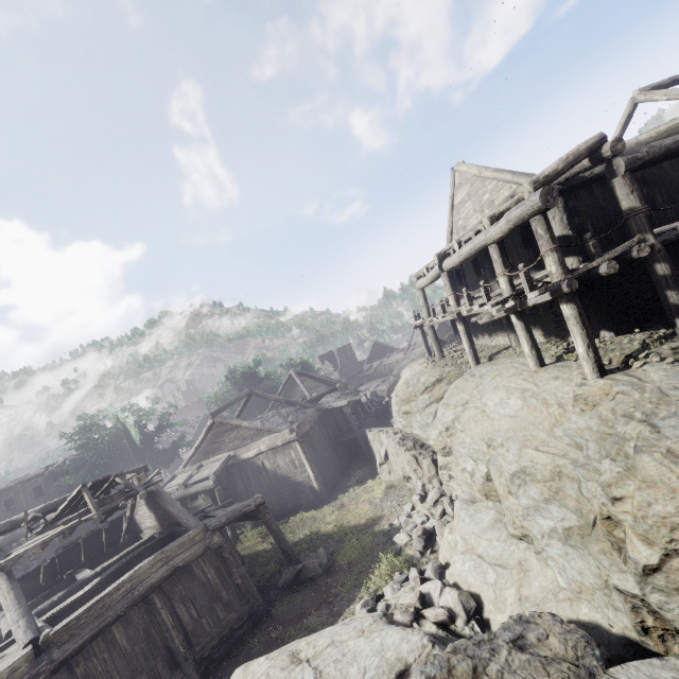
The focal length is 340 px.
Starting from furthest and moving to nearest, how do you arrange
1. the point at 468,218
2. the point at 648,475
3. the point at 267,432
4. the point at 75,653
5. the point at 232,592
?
the point at 267,432, the point at 468,218, the point at 232,592, the point at 75,653, the point at 648,475

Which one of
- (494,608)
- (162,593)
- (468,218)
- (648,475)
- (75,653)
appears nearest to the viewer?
(648,475)

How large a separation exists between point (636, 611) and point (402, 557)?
289 inches

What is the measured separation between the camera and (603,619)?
616cm

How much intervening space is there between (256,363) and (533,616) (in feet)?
133

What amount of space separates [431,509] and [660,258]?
1077cm

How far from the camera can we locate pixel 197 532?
1170 centimetres

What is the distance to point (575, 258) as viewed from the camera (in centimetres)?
1065

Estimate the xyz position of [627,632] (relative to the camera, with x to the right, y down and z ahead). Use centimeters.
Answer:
(493, 502, 581)

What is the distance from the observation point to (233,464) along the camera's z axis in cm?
2178

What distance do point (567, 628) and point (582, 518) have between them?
233 centimetres

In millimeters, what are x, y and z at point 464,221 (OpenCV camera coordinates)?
(6225, -5907, 16953)

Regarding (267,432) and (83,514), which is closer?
(83,514)

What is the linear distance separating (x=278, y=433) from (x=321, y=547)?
8313 mm

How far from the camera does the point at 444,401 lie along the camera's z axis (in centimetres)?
1445

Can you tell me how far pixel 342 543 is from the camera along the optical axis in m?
14.7

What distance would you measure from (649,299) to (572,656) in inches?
402

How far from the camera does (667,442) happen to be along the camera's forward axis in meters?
5.22

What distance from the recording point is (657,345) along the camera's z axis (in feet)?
27.6

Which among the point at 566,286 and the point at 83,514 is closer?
the point at 566,286

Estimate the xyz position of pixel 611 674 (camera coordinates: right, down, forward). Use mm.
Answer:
(3786, 4656, 4723)

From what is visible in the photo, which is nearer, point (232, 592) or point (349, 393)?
point (232, 592)

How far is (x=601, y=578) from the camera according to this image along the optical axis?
6.45 metres
